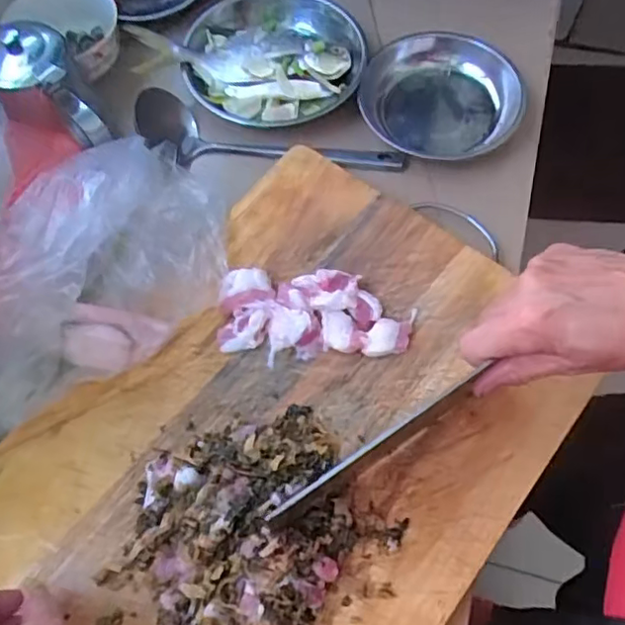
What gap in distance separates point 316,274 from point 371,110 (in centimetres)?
17.0

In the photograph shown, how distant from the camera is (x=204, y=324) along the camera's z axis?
45.4 cm

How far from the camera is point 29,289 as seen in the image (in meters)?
0.358

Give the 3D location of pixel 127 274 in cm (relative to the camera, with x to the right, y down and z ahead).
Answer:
(-12.6, -2.6, 40.9)

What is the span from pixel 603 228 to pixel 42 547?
1379 mm

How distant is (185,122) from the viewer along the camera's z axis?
0.539 m

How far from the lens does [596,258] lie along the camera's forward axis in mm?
340

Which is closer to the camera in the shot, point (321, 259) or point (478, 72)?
point (321, 259)

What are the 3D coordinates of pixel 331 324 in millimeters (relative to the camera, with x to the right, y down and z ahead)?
(14, 9, 444)

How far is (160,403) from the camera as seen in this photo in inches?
16.94

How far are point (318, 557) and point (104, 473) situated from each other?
0.521ft

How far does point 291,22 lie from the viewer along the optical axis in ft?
1.898

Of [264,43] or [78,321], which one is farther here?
[264,43]

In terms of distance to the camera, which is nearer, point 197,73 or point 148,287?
point 148,287

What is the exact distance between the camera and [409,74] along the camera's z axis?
56.3 centimetres

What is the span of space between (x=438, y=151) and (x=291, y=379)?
250 millimetres

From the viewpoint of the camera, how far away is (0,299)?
348 millimetres

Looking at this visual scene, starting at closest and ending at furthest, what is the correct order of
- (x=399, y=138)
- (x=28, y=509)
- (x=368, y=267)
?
(x=28, y=509), (x=368, y=267), (x=399, y=138)

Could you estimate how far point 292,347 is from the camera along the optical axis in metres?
0.444

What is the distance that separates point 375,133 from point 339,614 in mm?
380

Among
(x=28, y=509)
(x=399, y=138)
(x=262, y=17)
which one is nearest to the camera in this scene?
(x=28, y=509)

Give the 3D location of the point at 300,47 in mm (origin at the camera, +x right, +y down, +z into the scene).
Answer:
(-11, -244, 553)

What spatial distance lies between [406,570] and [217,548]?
0.120 metres
